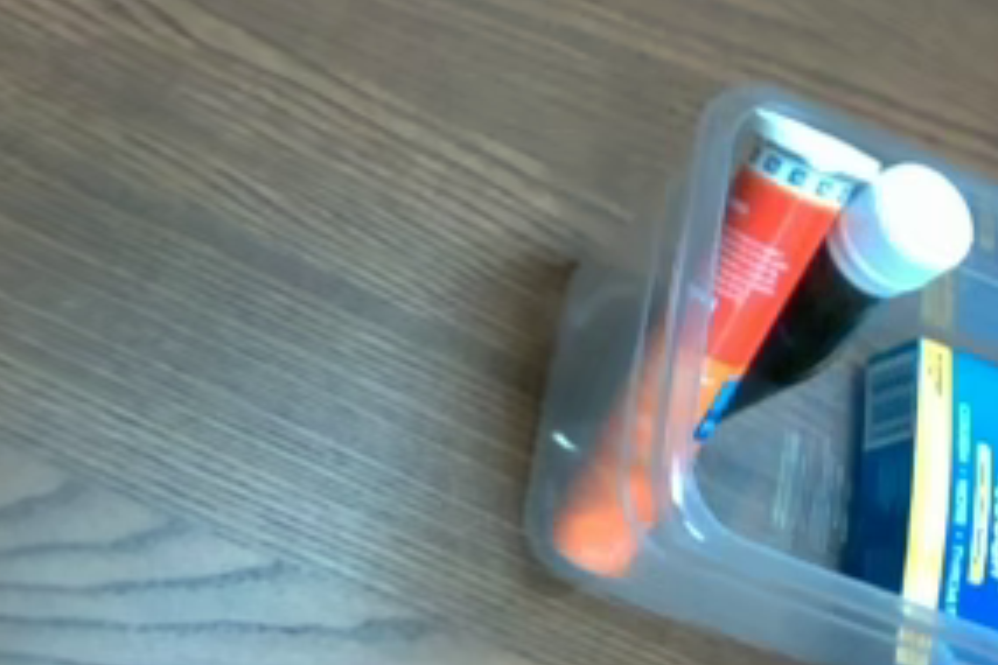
Based on the photo, is the white cap at x=901, y=239 too wide to grip with fingers that open to 0.8in? Yes.
If the white cap at x=901, y=239 is your reference, is the box at x=978, y=505 up or down in this image? Down.
To get the box at x=978, y=505 to the horizontal middle of the wrist-camera image, which way does it need to be moved sideways? Left.
Picture the camera frozen in place: which way must the white cap at x=901, y=239 move to reach the horizontal centre of the image? Left.
